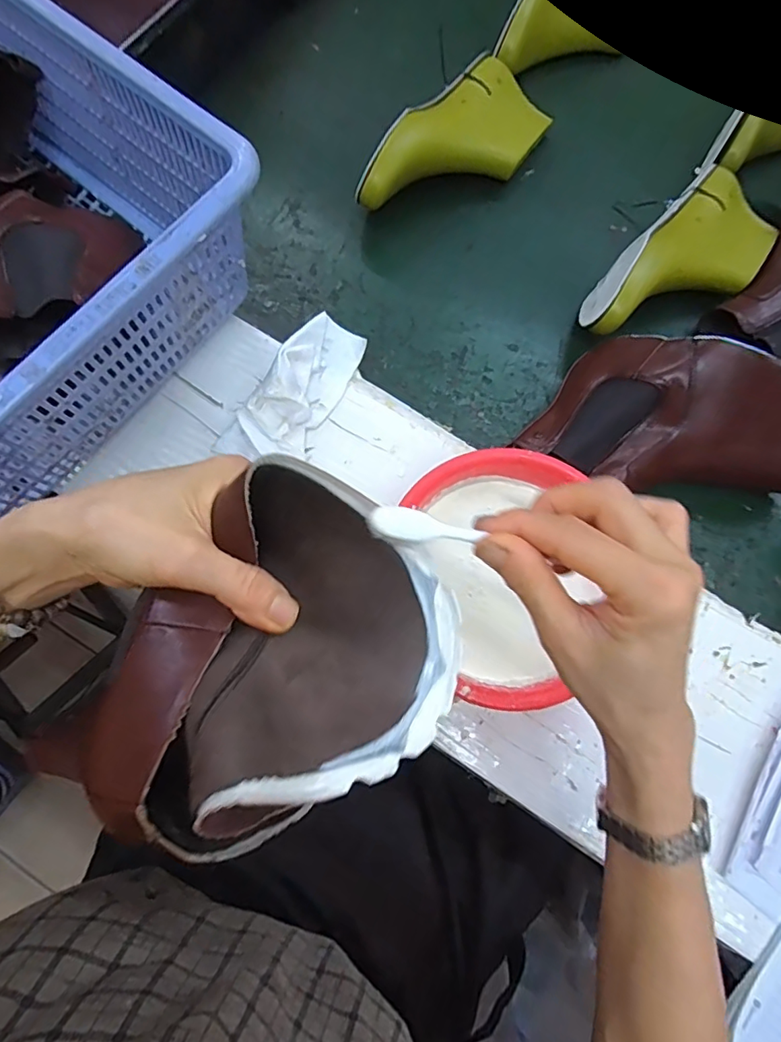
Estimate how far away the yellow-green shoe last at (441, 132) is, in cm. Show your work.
Endpoints: (360, 205), (521, 89)
True size ≈ 21.8 cm
Apparent size = √((521 − 360)² + (205 − 89)²) = 198 px
Focal length ≈ 530 px
Depth = focal length × true size ÷ apparent size = 530 × 21.8 ÷ 198 = 58.4 cm
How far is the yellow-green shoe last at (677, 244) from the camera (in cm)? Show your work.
Endpoints: (579, 324), (737, 178)
True size ≈ 22.2 cm
Apparent size = √((737 − 579)² + (324 − 178)²) = 215 px
Depth = focal length × true size ÷ apparent size = 530 × 22.2 ÷ 215 = 54.7 cm
